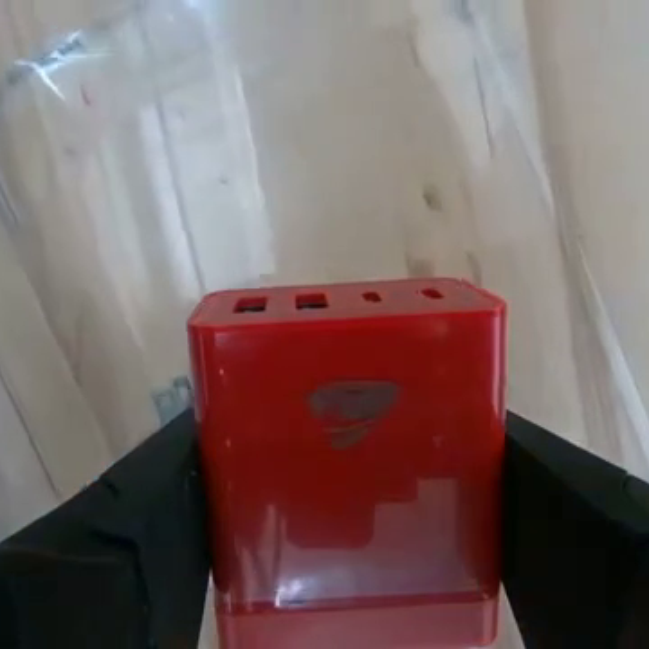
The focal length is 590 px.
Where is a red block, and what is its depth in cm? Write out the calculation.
Location: (350, 370)
Edges: (204, 466), (500, 462)
Span in the image = sqrt((500 - 204)^2 + (466 - 462)^2) = 296 px
Physical span: about 4.2 cm
Distance = focal length * physical span / span in the image = 590 * 4.2 / 296 = 8.4 cm
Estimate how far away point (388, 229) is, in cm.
16.2
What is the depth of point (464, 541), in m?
0.084
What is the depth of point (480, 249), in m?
0.162
